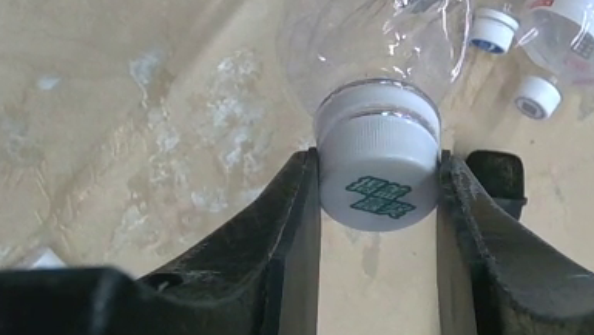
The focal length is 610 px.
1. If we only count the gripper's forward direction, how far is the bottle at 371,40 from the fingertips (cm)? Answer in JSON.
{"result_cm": 3.1}
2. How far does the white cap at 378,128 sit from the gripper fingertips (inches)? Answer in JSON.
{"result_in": 0.6}
